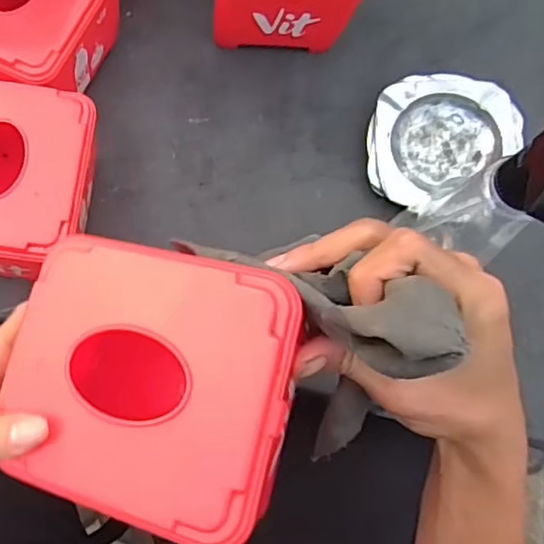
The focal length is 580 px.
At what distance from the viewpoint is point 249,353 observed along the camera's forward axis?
0.238 metres

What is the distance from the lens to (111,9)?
1.473 ft

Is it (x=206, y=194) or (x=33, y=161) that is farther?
(x=206, y=194)

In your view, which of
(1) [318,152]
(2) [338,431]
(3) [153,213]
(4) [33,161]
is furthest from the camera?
(1) [318,152]

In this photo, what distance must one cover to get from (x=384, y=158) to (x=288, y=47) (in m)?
0.136

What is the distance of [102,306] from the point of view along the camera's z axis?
25.0 cm

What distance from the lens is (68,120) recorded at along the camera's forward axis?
1.236ft

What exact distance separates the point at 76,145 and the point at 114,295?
16.9cm

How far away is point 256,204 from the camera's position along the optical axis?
49.0 cm

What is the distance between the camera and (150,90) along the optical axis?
497 millimetres

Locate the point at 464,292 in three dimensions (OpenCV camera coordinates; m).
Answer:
(0.073, 0.009, 0.258)

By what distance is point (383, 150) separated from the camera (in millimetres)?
507

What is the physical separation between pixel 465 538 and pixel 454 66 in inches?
15.58

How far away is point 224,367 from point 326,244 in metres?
0.073

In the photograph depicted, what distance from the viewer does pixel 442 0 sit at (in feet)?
1.906

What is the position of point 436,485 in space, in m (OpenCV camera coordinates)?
(0.082, 0.114, 0.337)

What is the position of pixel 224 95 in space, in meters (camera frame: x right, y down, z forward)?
(-0.046, -0.155, 0.511)

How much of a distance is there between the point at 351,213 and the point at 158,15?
249 mm

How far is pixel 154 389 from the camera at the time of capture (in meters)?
0.240

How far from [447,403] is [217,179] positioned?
279 millimetres

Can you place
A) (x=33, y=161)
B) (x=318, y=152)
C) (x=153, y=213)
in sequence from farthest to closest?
(x=318, y=152) → (x=153, y=213) → (x=33, y=161)

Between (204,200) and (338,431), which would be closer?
(338,431)
